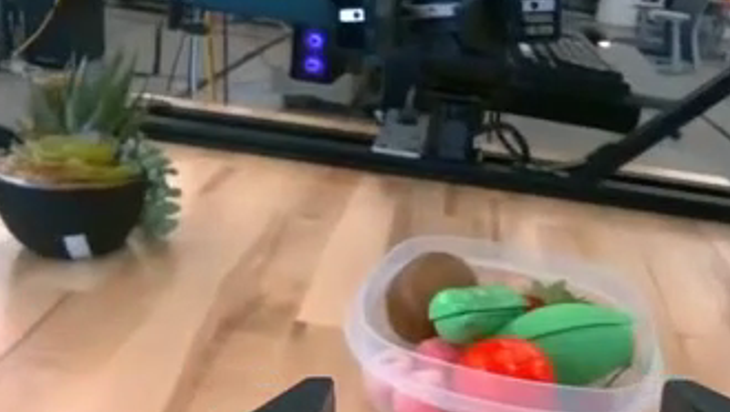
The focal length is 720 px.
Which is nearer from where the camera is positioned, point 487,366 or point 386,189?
point 487,366

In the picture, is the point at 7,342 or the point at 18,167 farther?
the point at 18,167

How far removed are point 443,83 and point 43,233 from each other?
39.6cm

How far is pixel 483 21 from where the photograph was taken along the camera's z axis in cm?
66.9

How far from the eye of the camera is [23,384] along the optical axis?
1.363 feet

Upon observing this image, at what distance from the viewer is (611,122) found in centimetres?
97.7

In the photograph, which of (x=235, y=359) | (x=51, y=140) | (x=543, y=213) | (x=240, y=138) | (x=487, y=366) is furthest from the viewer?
(x=240, y=138)

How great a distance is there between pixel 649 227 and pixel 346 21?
357 mm

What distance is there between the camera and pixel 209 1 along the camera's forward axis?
44.98 inches

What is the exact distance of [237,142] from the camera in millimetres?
798

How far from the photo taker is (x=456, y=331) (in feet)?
1.328

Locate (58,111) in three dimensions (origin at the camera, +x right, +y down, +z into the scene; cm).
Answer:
(-22.3, -6.7, 55.9)

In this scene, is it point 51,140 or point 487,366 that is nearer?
point 487,366

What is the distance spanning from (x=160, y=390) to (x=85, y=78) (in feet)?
0.829

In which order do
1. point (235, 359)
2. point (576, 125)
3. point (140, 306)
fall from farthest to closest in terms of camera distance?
point (576, 125), point (140, 306), point (235, 359)

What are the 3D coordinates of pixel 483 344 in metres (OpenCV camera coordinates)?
(0.068, 0.079, 0.401)

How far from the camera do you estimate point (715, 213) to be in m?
0.739

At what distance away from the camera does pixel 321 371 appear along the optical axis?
446 mm

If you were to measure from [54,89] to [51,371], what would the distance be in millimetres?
226

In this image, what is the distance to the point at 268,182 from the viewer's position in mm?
714

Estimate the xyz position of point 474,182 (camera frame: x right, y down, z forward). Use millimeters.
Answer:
(118, -24, 764)

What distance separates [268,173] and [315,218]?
4.49 inches

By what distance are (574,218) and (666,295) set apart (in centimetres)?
15.5
